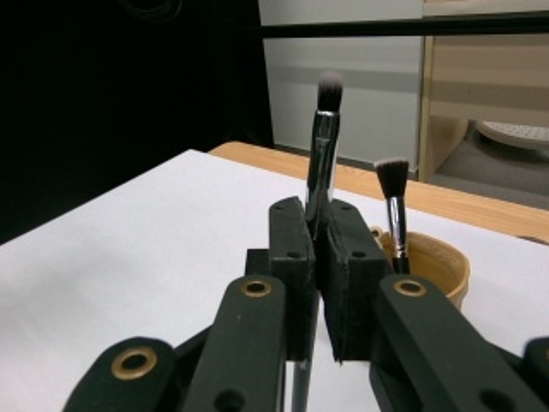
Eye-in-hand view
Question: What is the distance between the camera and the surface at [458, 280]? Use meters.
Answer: 0.257m or so.

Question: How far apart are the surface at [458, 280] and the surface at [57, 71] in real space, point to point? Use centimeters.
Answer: Looks like 124.2cm.

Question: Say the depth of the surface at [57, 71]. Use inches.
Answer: Roughly 43.8in.

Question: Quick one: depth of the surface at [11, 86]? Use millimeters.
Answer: 1027mm or so.

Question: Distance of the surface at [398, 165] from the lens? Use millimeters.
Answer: The surface at [398, 165] sits about 278mm away.

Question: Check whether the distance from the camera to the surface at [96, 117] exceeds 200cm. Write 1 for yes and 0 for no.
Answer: 0

